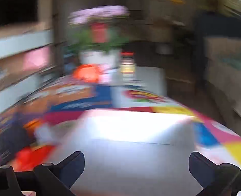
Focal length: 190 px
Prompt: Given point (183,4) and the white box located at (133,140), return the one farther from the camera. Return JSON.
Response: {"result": "point (183,4)"}

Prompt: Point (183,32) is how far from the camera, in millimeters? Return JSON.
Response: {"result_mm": 3926}

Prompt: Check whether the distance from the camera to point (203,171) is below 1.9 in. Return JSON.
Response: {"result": false}

